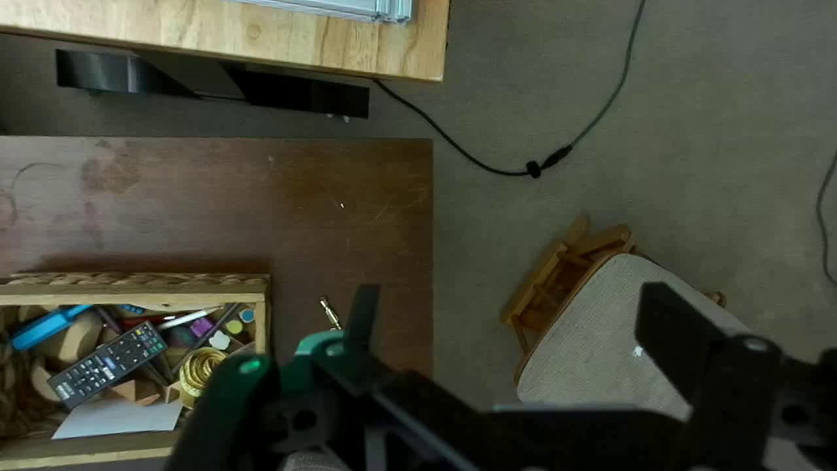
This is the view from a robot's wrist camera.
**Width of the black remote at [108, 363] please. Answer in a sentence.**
Measured across, the black remote at [108, 363] comes to 5.1 cm.

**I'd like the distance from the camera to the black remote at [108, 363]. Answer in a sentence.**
The estimated depth of the black remote at [108, 363] from the camera is 62.2 cm.

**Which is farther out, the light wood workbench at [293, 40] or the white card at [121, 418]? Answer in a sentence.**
Checking the light wood workbench at [293, 40] against the white card at [121, 418], the farther from the camera turns out to be the white card.

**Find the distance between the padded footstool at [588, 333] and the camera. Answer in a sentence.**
The camera's distance to the padded footstool at [588, 333] comes out to 102.9 cm.

